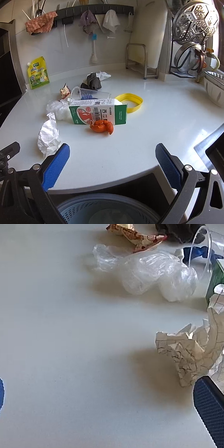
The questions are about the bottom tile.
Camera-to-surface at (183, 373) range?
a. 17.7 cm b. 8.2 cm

a

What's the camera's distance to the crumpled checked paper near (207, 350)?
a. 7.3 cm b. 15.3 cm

b

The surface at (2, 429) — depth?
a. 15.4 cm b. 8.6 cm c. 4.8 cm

a

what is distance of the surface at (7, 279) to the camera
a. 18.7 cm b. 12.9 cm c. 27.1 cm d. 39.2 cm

c

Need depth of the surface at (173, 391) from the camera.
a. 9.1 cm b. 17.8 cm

b

